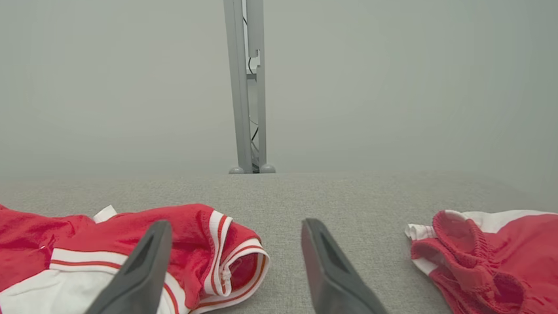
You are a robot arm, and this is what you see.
[request] How far does the spot at (105, 65) lie from the point of view of this shot? Use a full sentence.
[reply] The spot at (105, 65) has a depth from the camera of 684 mm.
[request] delta depth the spot at (283, 196) vs the spot at (436, 270)? Use a full sentence.
[reply] The extra depth of the spot at (283, 196) over the spot at (436, 270) is 141 mm.
[request] Pick the farther one: the spot at (126, 145) or the spot at (38, 257). Use a full sentence.
[reply] As for the spot at (126, 145) and the spot at (38, 257), the farther away is the spot at (126, 145).
[request] camera to the spot at (165, 196) longer than camera to the spot at (170, 164)?
[reply] No.
[request] From the spot at (38, 257), how far is the spot at (170, 164)? Use a full sentence.
[reply] The actual distance between the spot at (38, 257) and the spot at (170, 164) is close to 550 mm.
[request] Estimate how far the spot at (436, 270) lies from the spot at (165, 196) in the physical scene. Use a full sentence.
[reply] From the spot at (165, 196) to the spot at (436, 270) it is 320 mm.
